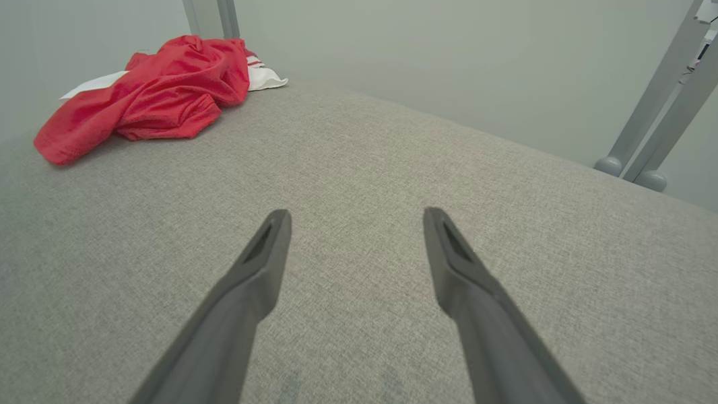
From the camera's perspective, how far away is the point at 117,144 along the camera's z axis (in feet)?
1.069

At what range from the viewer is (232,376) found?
0.064 m

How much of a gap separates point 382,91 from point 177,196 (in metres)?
0.608

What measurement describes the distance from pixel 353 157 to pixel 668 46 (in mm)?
510

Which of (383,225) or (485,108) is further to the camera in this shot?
(485,108)

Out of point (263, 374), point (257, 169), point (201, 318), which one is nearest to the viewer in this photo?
point (201, 318)

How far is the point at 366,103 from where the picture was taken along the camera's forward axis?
0.430m

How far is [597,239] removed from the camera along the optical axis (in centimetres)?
24.8

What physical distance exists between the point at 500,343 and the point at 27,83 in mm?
888

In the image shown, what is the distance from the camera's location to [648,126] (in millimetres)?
536

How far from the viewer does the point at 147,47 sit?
0.763 metres

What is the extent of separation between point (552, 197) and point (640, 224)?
0.218 feet

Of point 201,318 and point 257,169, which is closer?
point 201,318

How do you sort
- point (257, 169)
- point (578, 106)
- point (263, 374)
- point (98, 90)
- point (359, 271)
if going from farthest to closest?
point (578, 106), point (98, 90), point (257, 169), point (359, 271), point (263, 374)

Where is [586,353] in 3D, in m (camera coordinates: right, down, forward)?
(0.122, 0.081, 0.181)

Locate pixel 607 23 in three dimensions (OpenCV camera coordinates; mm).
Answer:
(374, -268, 492)

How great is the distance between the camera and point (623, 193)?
0.996 feet

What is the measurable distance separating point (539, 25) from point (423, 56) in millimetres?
215

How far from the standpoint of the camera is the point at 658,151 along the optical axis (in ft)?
1.799

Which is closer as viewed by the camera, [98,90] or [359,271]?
[359,271]

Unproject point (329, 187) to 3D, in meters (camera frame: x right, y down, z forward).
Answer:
(-0.025, -0.012, 0.277)

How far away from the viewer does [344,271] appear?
8.47 inches

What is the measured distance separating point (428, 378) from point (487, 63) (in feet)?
1.982
